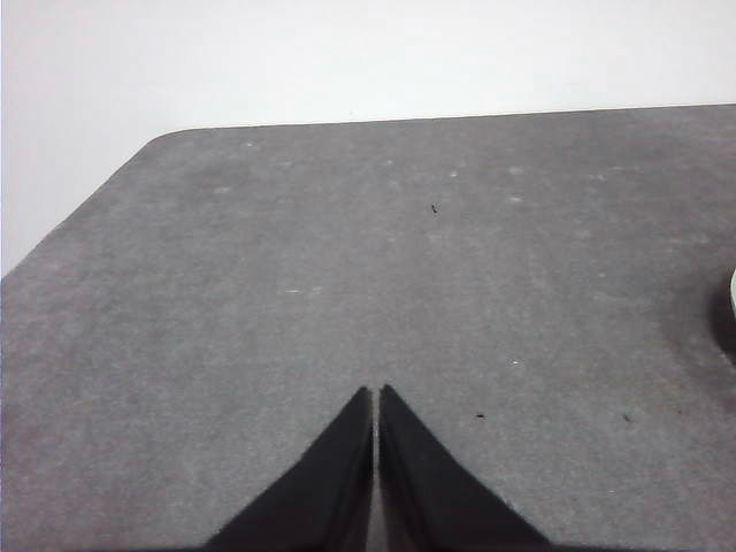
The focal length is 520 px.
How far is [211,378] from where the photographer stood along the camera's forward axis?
0.983ft

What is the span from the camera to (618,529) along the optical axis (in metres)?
0.22

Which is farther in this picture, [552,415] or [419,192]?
[419,192]

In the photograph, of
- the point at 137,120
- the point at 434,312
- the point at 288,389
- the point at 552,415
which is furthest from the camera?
the point at 137,120

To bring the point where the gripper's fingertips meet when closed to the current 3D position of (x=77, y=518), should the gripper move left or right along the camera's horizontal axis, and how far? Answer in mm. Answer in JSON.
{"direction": "left", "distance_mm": 132}

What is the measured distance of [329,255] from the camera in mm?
410

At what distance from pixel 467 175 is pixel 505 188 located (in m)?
0.05

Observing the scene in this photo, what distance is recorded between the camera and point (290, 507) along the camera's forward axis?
0.246 ft

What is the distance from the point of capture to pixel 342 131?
2.202ft

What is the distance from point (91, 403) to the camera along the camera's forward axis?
0.29 metres

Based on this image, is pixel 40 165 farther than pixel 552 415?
Yes

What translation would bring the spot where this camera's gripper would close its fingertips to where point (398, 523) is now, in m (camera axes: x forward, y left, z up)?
(-0.030, -0.003, -0.014)

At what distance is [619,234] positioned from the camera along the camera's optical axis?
1.378 ft

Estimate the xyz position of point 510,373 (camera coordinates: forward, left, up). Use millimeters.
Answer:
(295, -75, -54)

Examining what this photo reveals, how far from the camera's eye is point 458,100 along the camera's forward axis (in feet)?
2.25

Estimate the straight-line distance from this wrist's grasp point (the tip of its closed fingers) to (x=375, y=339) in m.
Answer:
0.20

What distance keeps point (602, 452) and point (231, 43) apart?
24.06 inches

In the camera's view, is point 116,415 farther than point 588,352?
No

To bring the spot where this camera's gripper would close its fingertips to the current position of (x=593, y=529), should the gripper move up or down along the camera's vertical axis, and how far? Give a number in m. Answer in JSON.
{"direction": "down", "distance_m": 0.075}

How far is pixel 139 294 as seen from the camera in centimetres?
37.5

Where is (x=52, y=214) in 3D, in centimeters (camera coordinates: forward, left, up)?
(74.4, 45.9, 8.8)

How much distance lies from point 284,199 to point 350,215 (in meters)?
0.08

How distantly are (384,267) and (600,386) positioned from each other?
0.17m

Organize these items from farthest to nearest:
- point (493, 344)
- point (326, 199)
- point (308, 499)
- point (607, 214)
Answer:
point (326, 199)
point (607, 214)
point (493, 344)
point (308, 499)

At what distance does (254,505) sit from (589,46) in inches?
28.38

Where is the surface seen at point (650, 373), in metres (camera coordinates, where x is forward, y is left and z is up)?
(0.290, -0.151, -0.053)

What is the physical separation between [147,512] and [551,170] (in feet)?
1.52
